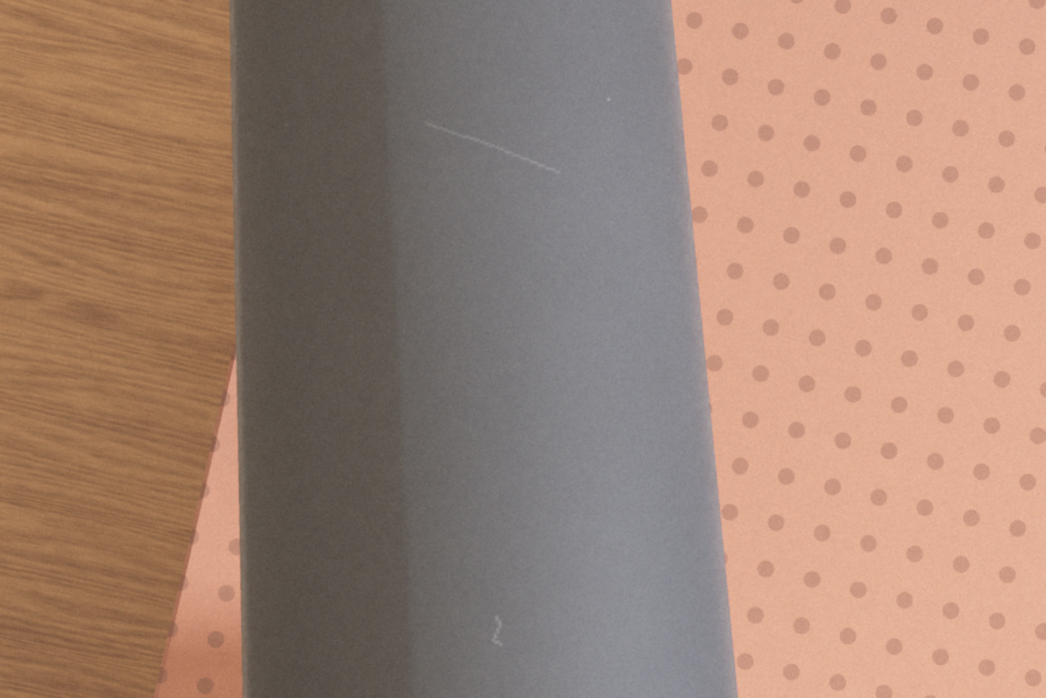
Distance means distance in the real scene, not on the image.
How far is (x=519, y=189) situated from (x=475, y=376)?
0.106ft

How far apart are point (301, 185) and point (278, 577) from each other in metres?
0.06

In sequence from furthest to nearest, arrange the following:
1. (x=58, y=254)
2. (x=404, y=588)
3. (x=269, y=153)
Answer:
(x=58, y=254)
(x=269, y=153)
(x=404, y=588)

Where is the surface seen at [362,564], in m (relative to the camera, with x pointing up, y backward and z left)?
(-0.032, -0.384, 0.024)

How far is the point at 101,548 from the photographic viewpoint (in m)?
1.73

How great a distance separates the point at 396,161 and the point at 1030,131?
71.2 cm

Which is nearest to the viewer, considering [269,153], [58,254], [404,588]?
[404,588]

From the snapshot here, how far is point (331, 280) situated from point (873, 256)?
69.6cm

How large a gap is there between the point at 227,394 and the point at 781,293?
0.23 meters

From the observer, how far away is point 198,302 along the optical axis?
1.73 meters

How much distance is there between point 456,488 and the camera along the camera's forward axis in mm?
385

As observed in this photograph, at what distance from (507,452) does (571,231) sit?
0.04 metres

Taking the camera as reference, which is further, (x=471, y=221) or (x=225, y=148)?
(x=225, y=148)

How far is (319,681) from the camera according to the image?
0.38 m

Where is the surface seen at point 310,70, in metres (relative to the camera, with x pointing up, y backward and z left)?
(0.045, -0.420, 0.034)

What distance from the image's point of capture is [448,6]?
417 mm

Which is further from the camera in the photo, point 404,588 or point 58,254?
point 58,254

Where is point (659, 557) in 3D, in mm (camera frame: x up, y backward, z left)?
(-31, -391, -20)

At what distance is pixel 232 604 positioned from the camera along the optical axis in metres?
1.07

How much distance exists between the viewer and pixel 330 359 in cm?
40.0

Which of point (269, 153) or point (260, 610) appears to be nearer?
point (260, 610)

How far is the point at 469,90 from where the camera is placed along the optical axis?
1.347ft

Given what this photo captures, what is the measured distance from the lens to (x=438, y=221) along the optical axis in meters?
0.40
